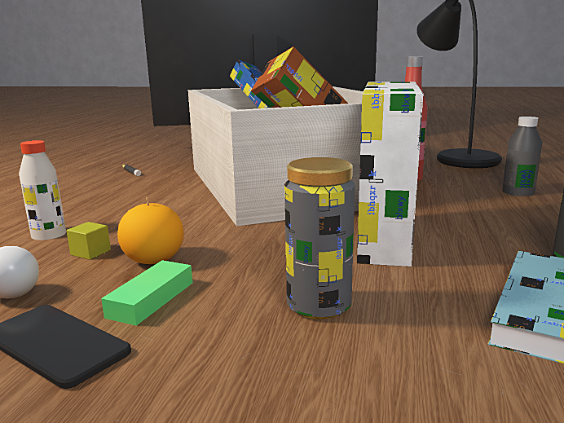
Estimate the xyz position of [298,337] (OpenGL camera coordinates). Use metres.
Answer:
(0.016, -0.117, -0.474)

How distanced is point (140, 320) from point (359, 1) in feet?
3.351

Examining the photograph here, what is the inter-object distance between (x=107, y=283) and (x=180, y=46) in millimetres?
797

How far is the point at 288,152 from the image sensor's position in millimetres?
764

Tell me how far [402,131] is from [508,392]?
29.4 centimetres

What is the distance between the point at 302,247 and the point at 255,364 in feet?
0.377

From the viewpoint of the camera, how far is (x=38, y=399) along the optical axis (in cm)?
39.7

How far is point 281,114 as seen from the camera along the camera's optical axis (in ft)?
2.441

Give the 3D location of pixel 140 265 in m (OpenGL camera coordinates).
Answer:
(-0.176, -0.067, -0.640)

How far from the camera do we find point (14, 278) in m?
0.536

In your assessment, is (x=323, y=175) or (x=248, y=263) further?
(x=248, y=263)

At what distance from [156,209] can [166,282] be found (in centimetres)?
11.5

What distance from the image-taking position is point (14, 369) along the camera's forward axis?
435mm

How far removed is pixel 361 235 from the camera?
24.31 inches

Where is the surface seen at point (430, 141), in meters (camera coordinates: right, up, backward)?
(0.407, 0.191, -1.403)

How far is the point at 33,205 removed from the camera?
71.7 cm

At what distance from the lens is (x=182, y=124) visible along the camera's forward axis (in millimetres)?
1287

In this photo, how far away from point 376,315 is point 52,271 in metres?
0.393

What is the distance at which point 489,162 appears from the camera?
109.0 centimetres

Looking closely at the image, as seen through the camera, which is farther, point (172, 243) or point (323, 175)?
point (172, 243)
